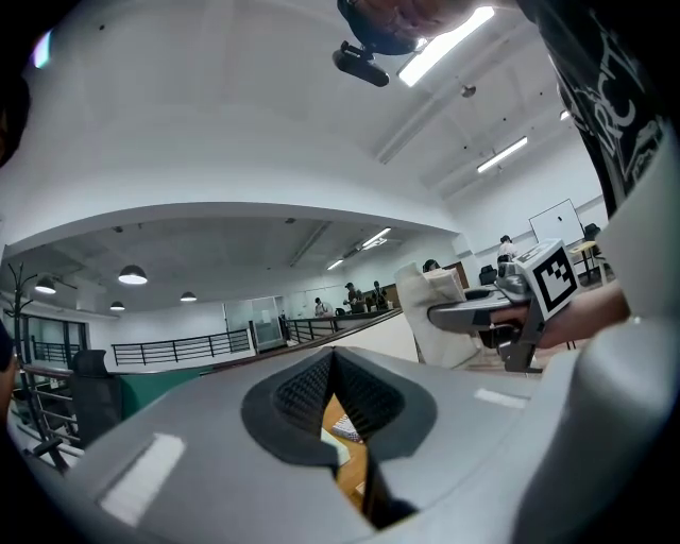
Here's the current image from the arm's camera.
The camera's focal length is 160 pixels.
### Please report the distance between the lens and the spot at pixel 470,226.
3569 millimeters

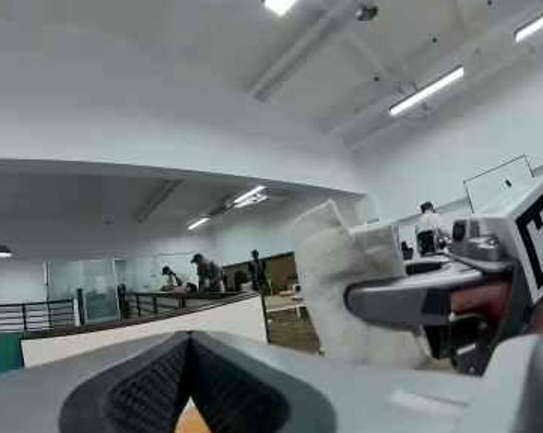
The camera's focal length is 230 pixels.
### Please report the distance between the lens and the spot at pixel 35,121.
936 millimeters

